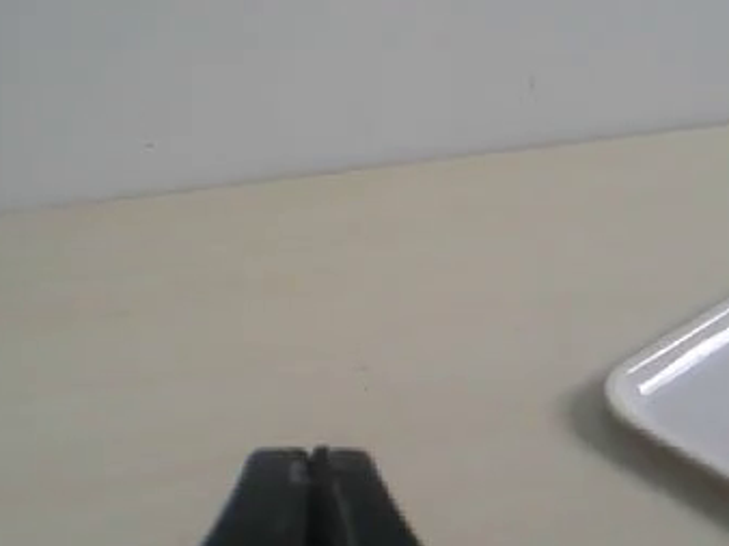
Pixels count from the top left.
How far is the surface at <234, 231> to the surface at <54, 294> (cm)? Digits only. Answer: 11.4
Tell which is farther away: the surface at <596, 339> or the surface at <234, 231>. Answer: surface at <234, 231>
Straight-line distance, the surface at <596, 339> to the surface at <725, 260> (cm)? Digits only. Answer: 10.8
